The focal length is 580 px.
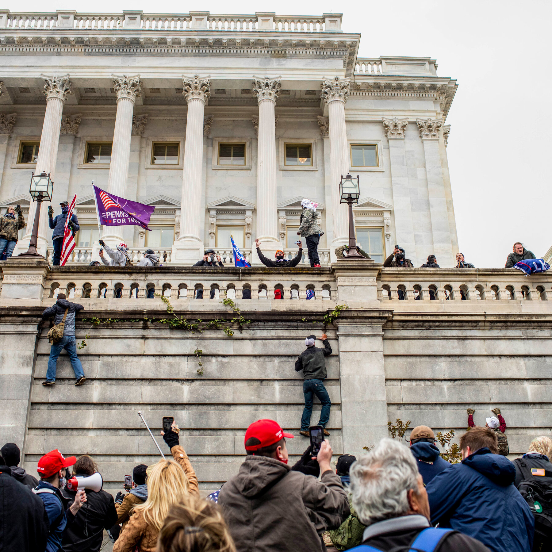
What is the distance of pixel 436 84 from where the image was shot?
111ft

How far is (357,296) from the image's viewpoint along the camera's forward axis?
45.8 ft

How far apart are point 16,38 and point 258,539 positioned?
109 feet

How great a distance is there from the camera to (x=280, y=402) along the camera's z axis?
13.0 metres

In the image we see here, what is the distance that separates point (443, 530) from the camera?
9.62ft

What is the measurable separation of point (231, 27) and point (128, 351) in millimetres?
24788

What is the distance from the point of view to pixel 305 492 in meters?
4.31

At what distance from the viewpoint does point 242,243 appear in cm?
3150

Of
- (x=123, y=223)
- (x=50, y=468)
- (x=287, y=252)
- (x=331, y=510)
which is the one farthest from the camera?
(x=287, y=252)

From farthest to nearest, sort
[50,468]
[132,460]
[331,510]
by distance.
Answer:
[132,460] > [50,468] > [331,510]

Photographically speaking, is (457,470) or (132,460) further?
(132,460)

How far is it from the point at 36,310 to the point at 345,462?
384 inches

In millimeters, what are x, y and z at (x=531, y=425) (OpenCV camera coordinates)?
(5806, 3400, 13133)

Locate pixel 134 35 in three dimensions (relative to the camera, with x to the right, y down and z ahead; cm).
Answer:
(-756, -1283, 3080)

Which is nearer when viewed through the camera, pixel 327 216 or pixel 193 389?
pixel 193 389

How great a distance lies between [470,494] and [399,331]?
9.38m

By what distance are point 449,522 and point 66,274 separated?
38.8 feet

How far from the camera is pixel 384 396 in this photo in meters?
13.0

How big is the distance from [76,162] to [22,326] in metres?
21.3

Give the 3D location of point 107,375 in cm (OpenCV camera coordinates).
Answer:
(-387, 229, 1327)

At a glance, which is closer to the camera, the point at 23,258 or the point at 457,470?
the point at 457,470

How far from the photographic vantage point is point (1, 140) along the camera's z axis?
1282 inches

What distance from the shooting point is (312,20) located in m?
32.3
